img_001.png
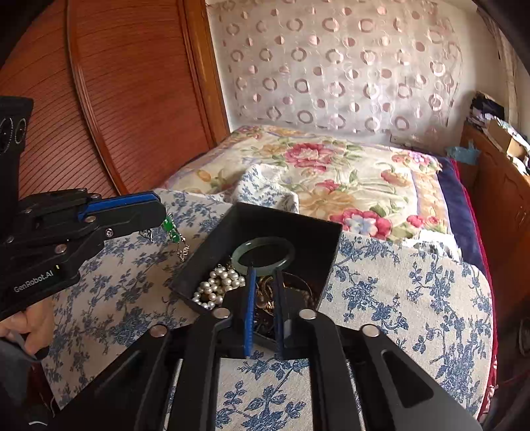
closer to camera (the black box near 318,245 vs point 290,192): the black box near 318,245
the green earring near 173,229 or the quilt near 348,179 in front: the green earring
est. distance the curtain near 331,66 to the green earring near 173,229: 191.8 centimeters
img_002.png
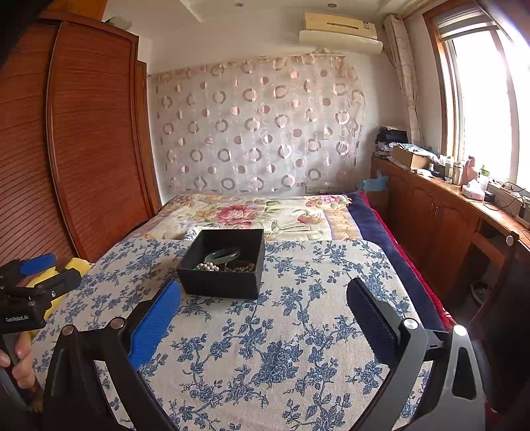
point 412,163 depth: 125.6 centimeters
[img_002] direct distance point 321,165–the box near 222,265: 194.9 centimeters
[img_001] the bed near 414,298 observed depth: 16.9 centimeters
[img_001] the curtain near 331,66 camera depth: 131.2 centimeters
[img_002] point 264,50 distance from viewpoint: 155.1 centimeters
